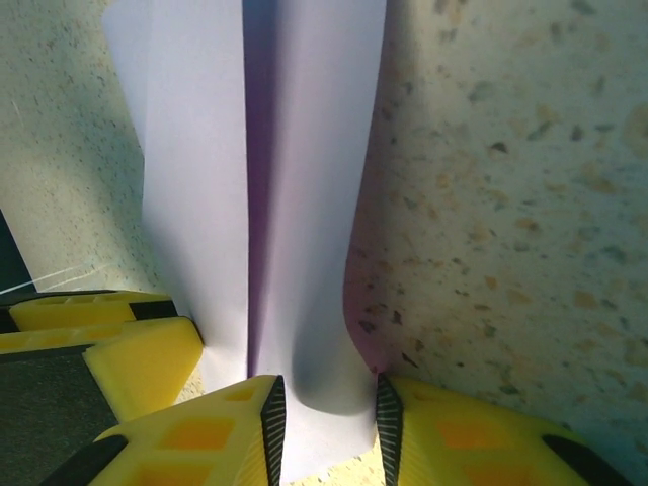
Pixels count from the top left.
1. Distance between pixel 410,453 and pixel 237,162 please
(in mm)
71 millimeters.
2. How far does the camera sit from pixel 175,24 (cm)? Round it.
9 centimeters.
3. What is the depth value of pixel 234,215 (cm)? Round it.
10 centimeters.
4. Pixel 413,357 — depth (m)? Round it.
0.08 meters.
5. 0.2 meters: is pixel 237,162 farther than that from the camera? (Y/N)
N.
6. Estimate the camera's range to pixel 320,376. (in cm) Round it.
10 centimeters.
